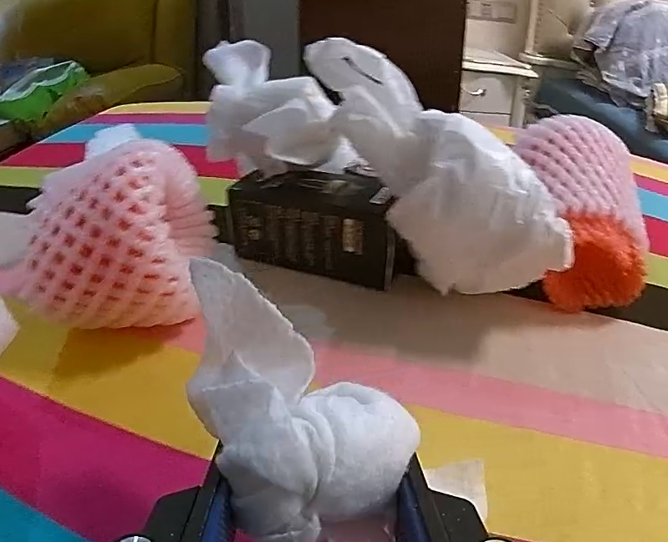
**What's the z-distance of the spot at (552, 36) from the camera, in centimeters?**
172.4 centimeters.

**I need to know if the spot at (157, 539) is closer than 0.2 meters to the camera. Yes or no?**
Yes.

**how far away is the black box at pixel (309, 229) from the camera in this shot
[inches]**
9.4 inches.

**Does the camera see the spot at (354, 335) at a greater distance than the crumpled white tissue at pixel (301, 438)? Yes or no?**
Yes.

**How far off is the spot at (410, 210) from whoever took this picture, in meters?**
0.202 meters.

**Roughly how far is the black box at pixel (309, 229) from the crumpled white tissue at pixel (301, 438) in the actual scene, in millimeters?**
149 millimeters.

